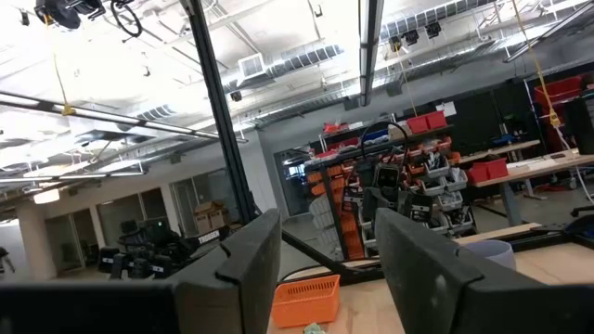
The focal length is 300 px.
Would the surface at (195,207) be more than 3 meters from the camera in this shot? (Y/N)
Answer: Y
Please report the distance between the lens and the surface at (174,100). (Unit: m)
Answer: 3.93 meters
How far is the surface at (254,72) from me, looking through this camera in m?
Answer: 3.57 meters
